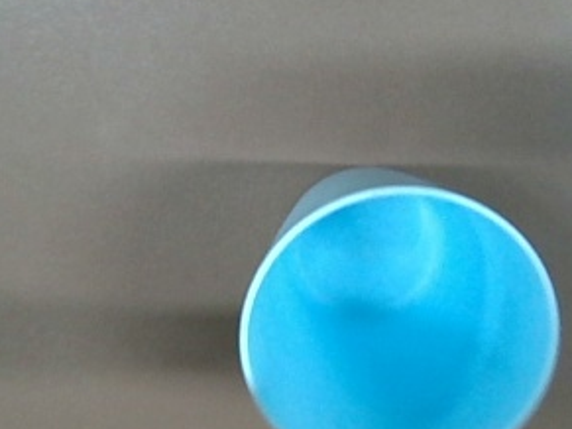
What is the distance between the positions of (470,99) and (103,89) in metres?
0.120

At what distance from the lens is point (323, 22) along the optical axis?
0.244m

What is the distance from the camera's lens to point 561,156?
10.01 inches

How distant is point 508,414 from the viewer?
197 millimetres

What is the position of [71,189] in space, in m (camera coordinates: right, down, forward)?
(-0.073, -0.008, 0.257)

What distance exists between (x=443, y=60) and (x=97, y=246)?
0.131m

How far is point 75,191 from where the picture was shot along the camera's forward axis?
10.13 inches

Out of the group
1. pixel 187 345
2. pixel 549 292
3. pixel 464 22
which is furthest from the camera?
pixel 187 345

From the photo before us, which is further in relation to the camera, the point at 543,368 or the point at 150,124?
the point at 150,124

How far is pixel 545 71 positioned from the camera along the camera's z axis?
0.813 ft

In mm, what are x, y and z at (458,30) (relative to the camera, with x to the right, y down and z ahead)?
(54, -58, 245)

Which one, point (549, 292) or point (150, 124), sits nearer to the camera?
point (549, 292)

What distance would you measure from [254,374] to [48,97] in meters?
0.123

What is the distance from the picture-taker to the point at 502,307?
221mm

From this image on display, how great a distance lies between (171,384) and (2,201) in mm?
88

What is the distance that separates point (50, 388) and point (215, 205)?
93mm

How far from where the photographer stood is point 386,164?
10.04 inches

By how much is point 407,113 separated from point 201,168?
70mm

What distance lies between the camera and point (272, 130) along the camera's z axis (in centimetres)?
25.2

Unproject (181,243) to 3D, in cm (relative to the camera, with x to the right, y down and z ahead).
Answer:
(-3.6, 1.0, 26.2)

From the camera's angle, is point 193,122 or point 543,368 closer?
point 543,368

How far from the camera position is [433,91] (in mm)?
249

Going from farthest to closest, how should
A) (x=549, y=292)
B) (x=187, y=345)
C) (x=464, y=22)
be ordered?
(x=187, y=345) > (x=464, y=22) > (x=549, y=292)
